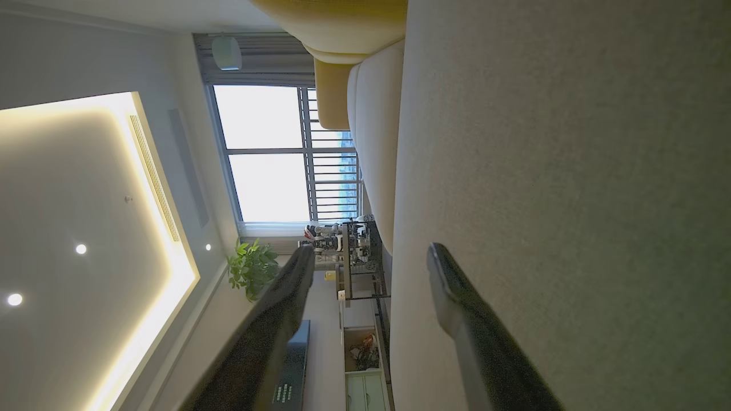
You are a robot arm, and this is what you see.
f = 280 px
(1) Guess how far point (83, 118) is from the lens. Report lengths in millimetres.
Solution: 2023 millimetres.
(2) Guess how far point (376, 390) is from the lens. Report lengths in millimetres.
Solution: 2082 millimetres.
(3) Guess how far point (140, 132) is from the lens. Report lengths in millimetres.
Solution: 2461 millimetres.
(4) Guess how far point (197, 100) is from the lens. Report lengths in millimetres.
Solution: 3079 millimetres.
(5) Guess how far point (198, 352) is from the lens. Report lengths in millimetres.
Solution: 2693 millimetres.
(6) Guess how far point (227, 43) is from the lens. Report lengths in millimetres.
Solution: 2578 millimetres.
